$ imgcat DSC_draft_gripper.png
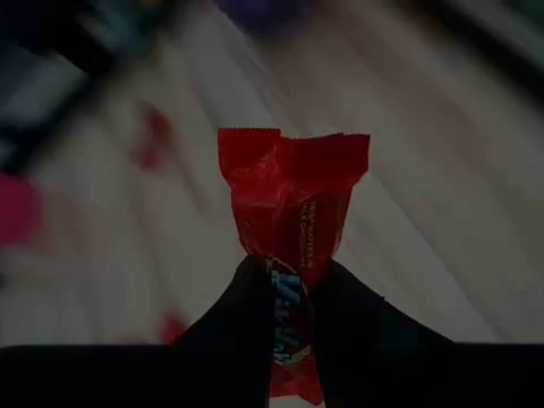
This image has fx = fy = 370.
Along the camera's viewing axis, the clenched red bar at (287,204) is 9 cm out.
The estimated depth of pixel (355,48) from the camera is 39 cm.
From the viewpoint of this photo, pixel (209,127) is 46 cm away.
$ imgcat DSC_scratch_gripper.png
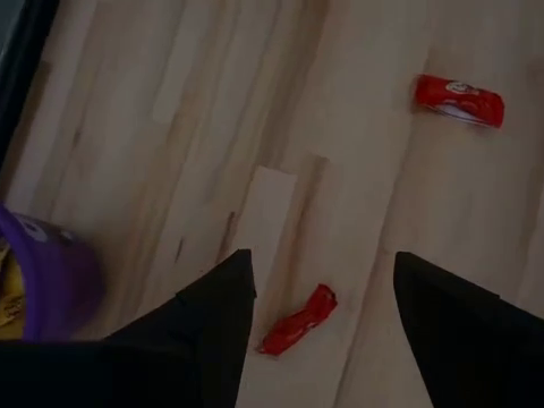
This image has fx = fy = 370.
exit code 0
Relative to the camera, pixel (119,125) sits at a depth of 38 cm.
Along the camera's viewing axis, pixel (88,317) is 34 cm out.
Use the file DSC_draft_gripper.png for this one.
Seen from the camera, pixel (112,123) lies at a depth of 56 cm.
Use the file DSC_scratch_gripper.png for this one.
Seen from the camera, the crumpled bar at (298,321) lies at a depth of 33 cm.
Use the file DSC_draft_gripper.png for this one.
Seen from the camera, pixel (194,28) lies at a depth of 52 cm.
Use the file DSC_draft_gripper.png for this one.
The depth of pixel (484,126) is 31 cm.
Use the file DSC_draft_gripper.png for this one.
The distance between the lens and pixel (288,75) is 42 cm.
